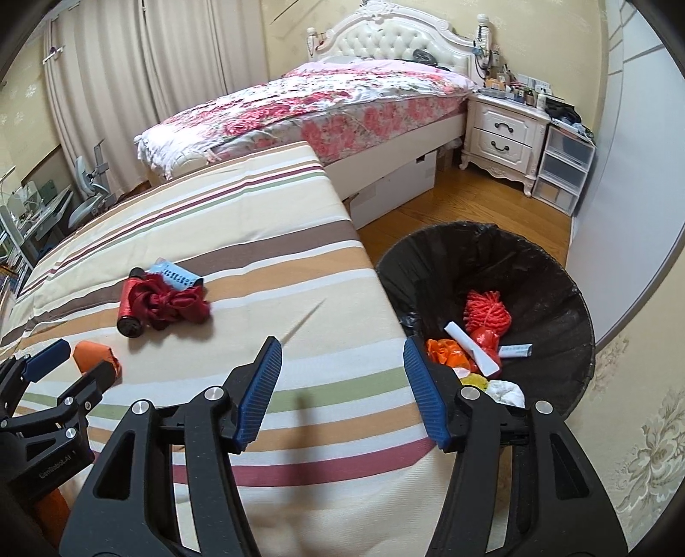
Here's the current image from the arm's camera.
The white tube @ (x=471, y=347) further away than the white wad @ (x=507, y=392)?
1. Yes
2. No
1.

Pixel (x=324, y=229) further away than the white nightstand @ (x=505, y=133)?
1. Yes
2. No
2.

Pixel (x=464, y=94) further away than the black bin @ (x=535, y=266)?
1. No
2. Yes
2.

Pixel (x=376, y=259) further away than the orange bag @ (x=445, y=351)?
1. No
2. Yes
2.

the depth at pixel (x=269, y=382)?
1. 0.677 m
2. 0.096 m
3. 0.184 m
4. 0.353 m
2.

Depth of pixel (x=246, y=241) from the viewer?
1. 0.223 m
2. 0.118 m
1.

